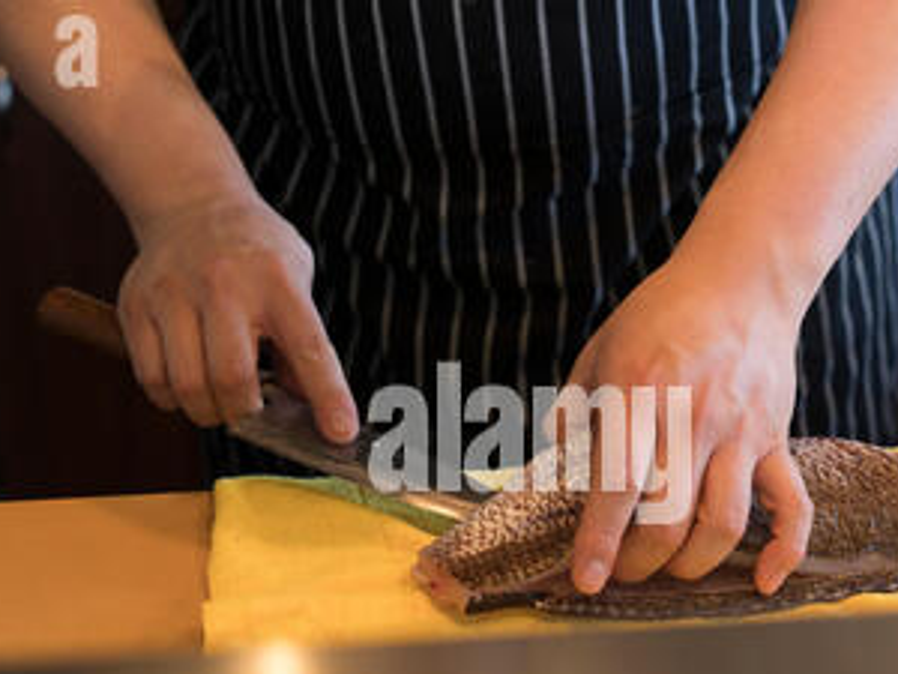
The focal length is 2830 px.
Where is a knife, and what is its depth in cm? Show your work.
Location: (273, 420)
Edges: (40, 307), (471, 510)
Size in the image = sqrt((471 - 40)**2 + (510 - 307)**2) = 476 px
True size ~ 26.5 cm
Depth = focal length * true size / size in the image = 2830 * 26.5 / 476 = 157.6 cm
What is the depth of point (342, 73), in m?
1.765
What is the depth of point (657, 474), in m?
1.470
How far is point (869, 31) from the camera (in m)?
1.573
